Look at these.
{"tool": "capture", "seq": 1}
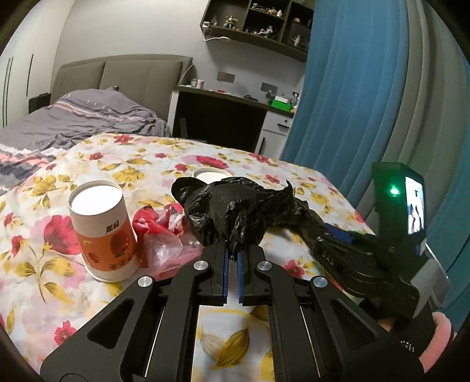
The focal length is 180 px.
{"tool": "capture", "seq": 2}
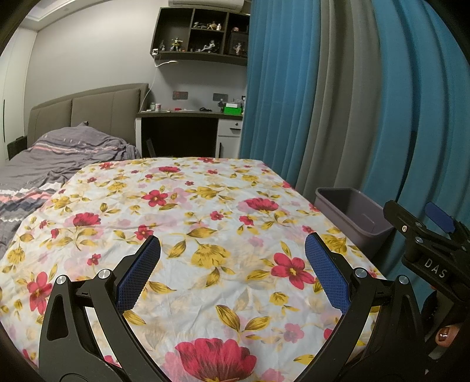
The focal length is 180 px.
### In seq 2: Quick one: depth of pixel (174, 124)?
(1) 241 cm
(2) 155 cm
2

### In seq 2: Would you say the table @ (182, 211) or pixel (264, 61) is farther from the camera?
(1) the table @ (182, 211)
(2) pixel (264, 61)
2

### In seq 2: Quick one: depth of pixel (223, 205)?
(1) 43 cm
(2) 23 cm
1

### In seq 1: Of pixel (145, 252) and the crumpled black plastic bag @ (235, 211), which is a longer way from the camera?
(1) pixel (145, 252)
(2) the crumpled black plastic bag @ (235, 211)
1

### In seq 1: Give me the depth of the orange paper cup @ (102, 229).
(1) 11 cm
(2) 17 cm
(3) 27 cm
1

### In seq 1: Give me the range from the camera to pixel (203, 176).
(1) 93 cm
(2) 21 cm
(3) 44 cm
2

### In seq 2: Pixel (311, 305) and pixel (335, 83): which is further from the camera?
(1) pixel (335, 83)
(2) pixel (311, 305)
1

